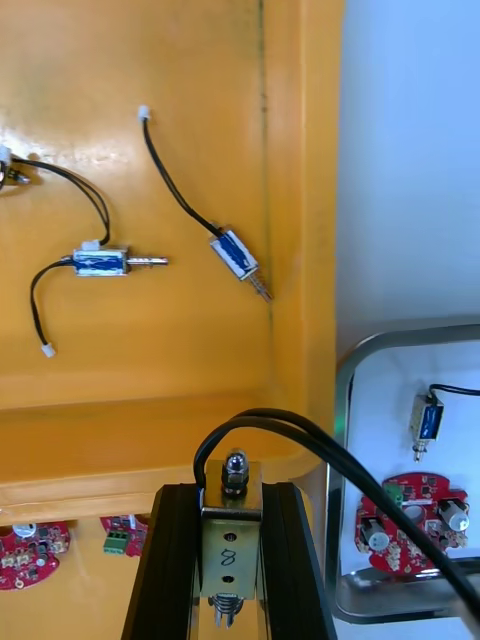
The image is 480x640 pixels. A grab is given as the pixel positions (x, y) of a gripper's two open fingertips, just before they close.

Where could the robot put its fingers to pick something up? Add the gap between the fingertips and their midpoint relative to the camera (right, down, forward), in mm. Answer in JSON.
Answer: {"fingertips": [[395, 425], [442, 424]], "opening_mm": 36, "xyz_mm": [138, 84, 285]}

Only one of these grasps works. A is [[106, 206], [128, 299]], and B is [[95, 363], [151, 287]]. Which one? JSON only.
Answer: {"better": "A", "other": "misses"}

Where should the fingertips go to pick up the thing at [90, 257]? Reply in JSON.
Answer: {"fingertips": [[87, 218], [103, 292]]}

